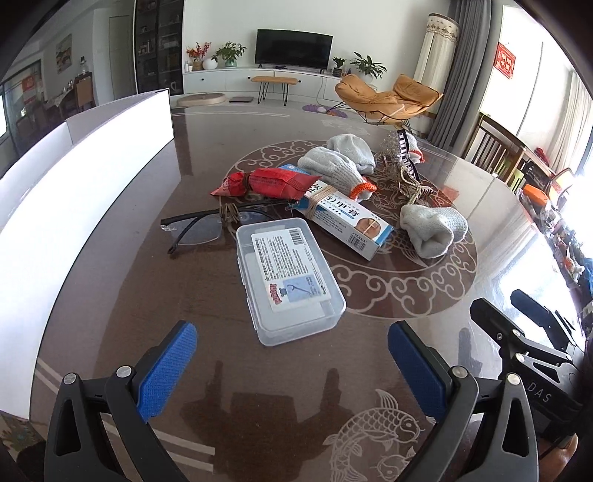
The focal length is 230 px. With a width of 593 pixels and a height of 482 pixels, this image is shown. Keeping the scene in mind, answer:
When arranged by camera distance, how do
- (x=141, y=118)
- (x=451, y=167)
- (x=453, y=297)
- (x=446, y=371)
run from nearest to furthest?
(x=446, y=371)
(x=453, y=297)
(x=141, y=118)
(x=451, y=167)

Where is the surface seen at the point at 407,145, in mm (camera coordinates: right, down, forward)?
(173, -164, 278)

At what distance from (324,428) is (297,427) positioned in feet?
0.05

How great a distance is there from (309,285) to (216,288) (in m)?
0.07

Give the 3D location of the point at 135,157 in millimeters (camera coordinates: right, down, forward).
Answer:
(-209, -133, 232)

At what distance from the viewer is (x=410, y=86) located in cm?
139.4

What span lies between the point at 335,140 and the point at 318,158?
69mm

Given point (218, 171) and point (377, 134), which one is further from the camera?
point (377, 134)

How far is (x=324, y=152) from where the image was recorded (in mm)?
243

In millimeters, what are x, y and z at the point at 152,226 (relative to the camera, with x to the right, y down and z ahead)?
(-137, -29, 195)

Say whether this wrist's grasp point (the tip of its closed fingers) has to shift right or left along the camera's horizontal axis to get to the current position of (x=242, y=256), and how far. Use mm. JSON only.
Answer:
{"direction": "left", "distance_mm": 32}

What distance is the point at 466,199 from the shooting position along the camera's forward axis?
1.043ft

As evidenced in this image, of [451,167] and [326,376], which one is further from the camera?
[451,167]

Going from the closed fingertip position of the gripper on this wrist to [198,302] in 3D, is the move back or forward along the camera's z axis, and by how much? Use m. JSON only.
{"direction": "forward", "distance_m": 0.025}

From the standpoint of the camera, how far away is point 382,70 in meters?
1.75

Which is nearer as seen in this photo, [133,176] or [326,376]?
[326,376]

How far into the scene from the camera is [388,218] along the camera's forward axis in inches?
9.41

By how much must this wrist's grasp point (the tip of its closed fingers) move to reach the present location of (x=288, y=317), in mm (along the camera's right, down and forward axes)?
(-1, 0, -5)

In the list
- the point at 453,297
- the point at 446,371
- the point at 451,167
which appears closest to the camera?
the point at 446,371

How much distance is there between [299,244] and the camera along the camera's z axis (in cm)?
15.8

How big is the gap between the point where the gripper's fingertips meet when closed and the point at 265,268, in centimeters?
3.3

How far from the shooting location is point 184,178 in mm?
247

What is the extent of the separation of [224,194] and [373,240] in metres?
0.15

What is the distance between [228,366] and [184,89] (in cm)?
305.1

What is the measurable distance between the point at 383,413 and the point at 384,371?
3.2cm

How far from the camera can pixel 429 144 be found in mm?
476

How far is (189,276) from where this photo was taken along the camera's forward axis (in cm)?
16.8
